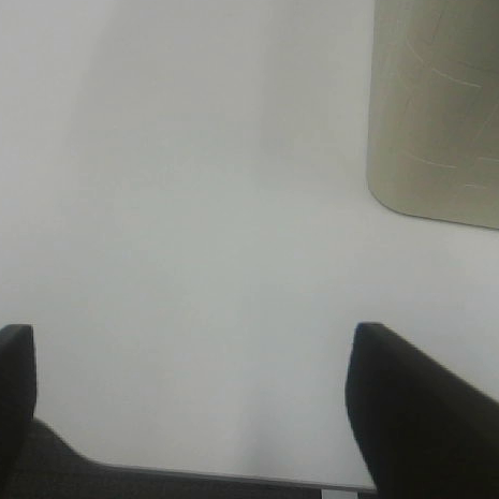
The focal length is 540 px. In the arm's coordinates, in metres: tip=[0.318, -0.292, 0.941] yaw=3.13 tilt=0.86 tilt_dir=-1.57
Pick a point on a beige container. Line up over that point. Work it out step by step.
Beige container: pixel (454, 103)
Going straight down, the gripper lands at: (187, 455)
Error right in the picture ~ 0.143 m
Error up in the picture ~ 0.166 m
Picture right, in the arm's axes = (cos(yaw), sin(yaw)) = (cos(3.13), sin(3.13)) = (-1.000, 0.012)
Picture up, in the arm's axes = (-sin(yaw), cos(yaw)) = (-0.012, -1.000)
Move = error right * picture right + error up * picture up = 0.143 * (-1.000, 0.012) + 0.166 * (-0.012, -1.000) = (-0.145, -0.164) m
New position = tip + move = (0.318, -0.292) + (-0.145, -0.164) = (0.173, -0.456) m
Distance to move = sqrt((-0.145)**2 + (-0.164)**2) = 0.219 m
Lined up before moving (within 0.02 m)? 0.219 >= 0.02, so no
